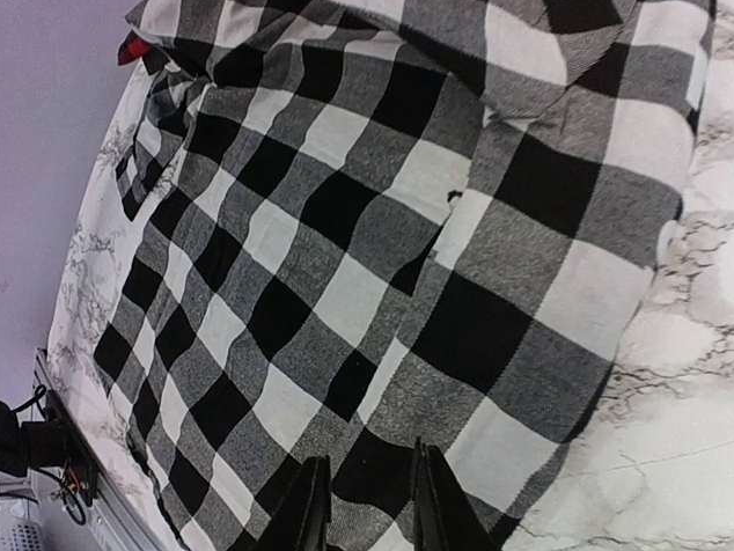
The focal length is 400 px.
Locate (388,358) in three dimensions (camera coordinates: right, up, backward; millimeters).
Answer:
(10, -37, -178)

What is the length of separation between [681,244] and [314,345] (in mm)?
194

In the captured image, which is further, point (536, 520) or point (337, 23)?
point (337, 23)

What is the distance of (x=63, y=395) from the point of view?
424mm

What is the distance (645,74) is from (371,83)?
0.537 feet

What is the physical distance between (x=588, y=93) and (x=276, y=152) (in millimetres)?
203

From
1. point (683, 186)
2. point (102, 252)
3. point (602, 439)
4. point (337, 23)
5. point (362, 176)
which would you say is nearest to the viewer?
point (683, 186)

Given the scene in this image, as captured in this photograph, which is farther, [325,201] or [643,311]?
[325,201]

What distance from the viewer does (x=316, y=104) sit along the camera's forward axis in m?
0.26

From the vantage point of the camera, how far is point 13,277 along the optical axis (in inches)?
17.64

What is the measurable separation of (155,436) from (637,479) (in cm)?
32.3

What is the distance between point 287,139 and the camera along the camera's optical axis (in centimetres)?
26.4

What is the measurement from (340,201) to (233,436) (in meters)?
0.16

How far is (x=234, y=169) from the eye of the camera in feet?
0.94

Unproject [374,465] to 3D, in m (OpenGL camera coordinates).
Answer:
(0.004, -0.089, -0.172)

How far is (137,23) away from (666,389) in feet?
1.38

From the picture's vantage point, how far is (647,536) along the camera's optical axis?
0.399 ft

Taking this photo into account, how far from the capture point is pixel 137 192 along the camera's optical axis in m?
0.36

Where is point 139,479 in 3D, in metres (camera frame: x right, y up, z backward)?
(-0.213, -0.194, -0.300)

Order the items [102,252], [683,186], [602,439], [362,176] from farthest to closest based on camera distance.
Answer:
[102,252]
[362,176]
[602,439]
[683,186]

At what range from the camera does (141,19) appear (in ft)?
0.79

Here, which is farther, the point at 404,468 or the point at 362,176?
the point at 362,176

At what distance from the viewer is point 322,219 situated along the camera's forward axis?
233 mm
